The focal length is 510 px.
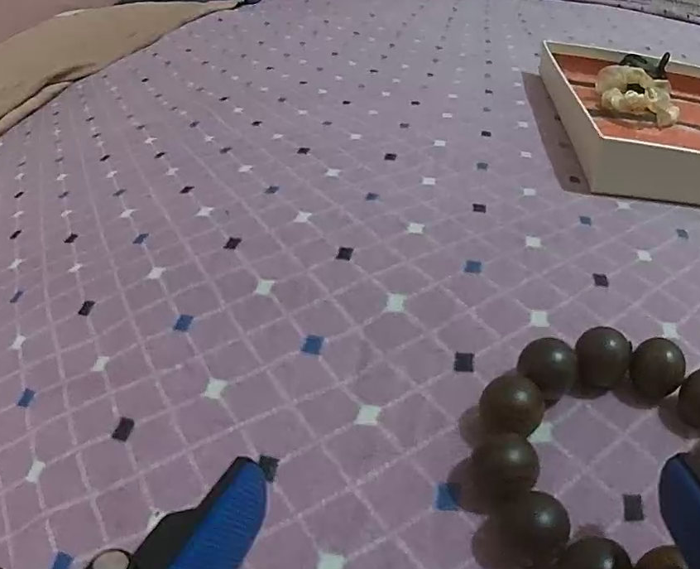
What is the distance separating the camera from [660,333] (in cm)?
16.8

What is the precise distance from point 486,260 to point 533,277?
22mm

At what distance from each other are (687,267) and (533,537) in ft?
0.53

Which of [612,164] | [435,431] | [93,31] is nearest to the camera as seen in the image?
[435,431]

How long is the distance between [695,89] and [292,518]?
1.687 feet

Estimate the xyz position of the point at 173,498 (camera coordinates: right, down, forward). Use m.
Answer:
(-0.055, 0.061, 0.135)

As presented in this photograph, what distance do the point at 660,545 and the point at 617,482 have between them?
0.078 feet

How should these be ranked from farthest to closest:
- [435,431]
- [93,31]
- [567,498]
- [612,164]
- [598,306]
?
[93,31]
[612,164]
[598,306]
[435,431]
[567,498]

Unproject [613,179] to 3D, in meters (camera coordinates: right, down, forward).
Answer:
(0.141, -0.060, 0.247)

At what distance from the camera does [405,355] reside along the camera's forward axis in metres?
0.17

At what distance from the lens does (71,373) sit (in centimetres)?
17.6

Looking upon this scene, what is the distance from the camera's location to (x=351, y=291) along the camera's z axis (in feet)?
0.66

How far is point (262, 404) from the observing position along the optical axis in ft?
0.53

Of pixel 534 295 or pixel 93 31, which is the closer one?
pixel 534 295

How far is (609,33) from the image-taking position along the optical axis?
1.988 feet

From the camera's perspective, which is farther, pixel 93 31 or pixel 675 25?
pixel 675 25

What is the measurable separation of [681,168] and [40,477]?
12.86 inches

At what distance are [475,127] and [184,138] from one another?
0.21 metres

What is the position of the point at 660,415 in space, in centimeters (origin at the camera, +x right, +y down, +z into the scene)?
(9.9, 4.2, 13.9)

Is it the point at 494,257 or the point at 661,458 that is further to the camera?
the point at 494,257

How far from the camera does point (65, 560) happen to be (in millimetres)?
119

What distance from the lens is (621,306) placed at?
0.596ft

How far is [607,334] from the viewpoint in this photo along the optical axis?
14.7 cm
